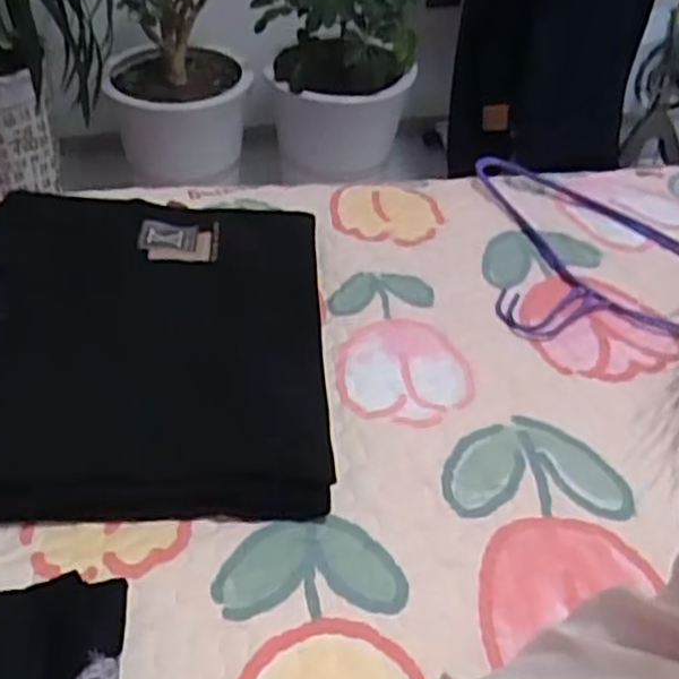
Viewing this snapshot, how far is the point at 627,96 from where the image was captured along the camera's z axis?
1.861m

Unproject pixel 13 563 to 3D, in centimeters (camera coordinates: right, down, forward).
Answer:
(-22.3, 15.2, 51.9)

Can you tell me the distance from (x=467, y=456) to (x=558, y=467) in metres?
0.071

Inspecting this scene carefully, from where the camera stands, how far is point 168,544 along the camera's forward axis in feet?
1.767

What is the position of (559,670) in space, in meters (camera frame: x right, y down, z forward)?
(0.090, 0.135, 0.330)

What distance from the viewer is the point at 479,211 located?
88.1 centimetres

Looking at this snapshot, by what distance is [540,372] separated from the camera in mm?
694

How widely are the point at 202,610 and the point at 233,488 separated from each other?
0.274 feet

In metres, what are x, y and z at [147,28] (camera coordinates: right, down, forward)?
(-0.353, -0.573, 1.367)

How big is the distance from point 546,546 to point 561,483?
6.0 cm

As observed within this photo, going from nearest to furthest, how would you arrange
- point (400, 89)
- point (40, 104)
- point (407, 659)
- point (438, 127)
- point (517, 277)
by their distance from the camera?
point (407, 659)
point (517, 277)
point (40, 104)
point (400, 89)
point (438, 127)

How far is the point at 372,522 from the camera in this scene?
57.4 centimetres

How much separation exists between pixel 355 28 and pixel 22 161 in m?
0.729

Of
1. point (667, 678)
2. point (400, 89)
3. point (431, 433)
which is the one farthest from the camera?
point (400, 89)

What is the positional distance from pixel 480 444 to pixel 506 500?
0.174ft

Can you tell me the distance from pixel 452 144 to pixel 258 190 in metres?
1.023

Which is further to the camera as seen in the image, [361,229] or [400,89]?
[400,89]

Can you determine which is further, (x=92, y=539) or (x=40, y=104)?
(x=40, y=104)

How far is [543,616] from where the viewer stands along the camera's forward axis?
1.747 feet

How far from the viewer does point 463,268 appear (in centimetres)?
79.2

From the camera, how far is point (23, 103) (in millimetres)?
1293

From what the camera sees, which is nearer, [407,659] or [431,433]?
[407,659]

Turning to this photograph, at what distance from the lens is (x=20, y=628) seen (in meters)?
0.463
